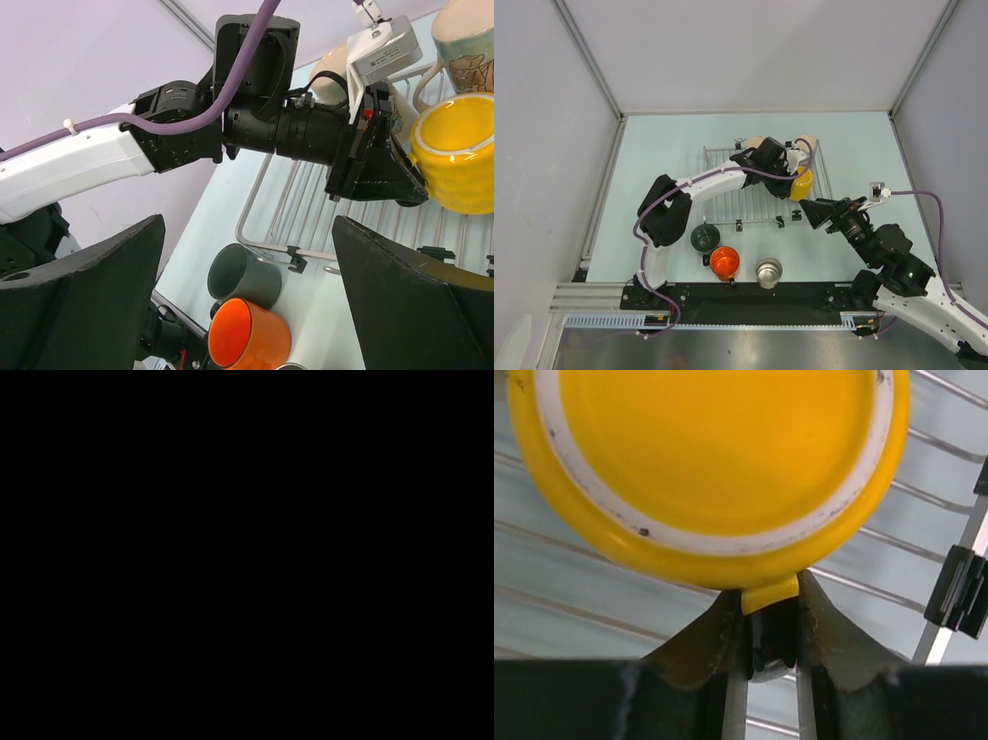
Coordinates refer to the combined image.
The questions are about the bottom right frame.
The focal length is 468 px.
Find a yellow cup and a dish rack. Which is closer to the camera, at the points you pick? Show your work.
Yellow cup: at (709, 391), depth ≈ 9.7 cm
Dish rack: at (935, 539), depth ≈ 25.5 cm
Comparison: 9.7 < 25.5
Closer to the camera: yellow cup
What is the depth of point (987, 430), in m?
0.26
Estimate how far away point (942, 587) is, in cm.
18.2
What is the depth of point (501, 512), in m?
0.21
